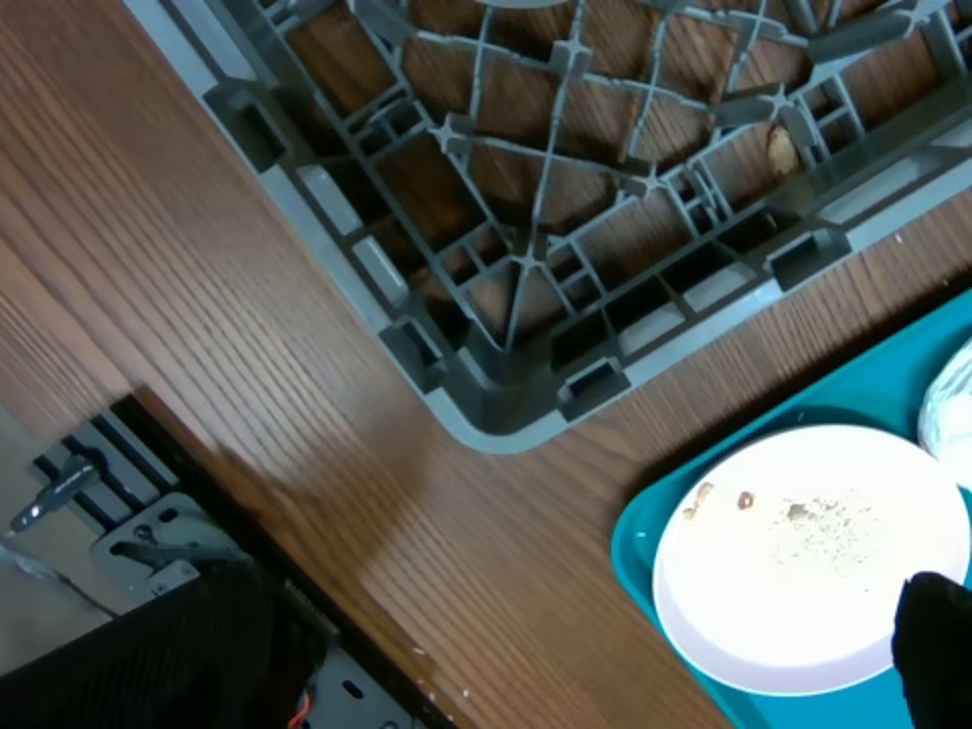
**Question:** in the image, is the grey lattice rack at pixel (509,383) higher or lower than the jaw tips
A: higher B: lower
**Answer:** A: higher

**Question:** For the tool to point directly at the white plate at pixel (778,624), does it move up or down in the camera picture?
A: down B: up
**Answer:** A: down

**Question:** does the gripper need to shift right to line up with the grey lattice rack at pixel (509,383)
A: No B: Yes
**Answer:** A: No

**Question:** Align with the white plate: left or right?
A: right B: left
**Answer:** A: right

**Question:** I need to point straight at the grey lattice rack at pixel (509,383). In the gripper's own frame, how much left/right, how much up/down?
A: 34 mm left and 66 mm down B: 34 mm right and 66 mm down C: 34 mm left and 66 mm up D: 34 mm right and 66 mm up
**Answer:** A: 34 mm left and 66 mm down

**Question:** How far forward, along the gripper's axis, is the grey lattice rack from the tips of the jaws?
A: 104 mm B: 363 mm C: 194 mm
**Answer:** C: 194 mm

